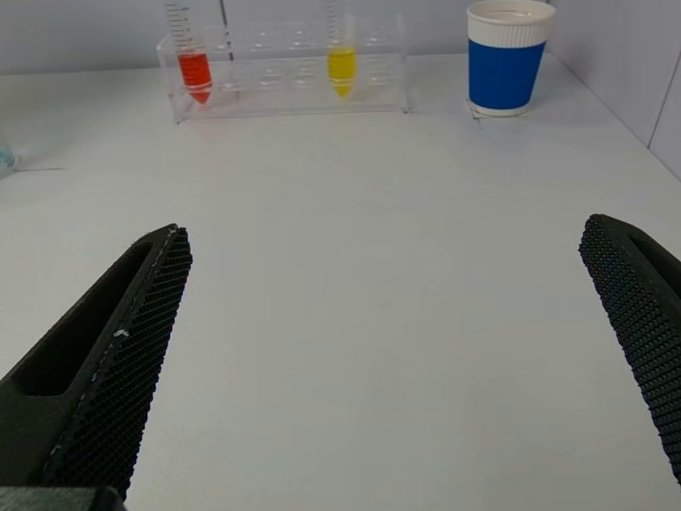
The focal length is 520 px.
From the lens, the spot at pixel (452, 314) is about 30 cm away.
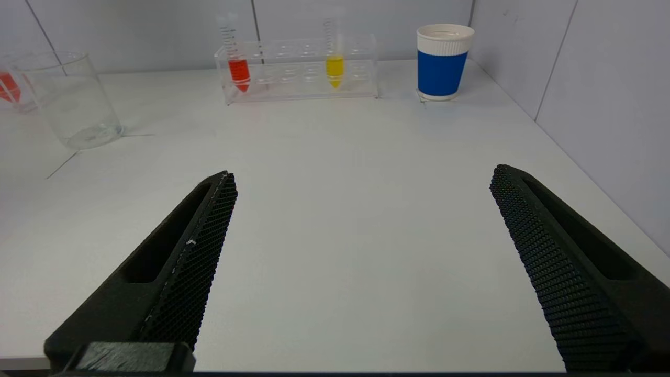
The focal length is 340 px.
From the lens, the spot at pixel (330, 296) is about 25 cm away.
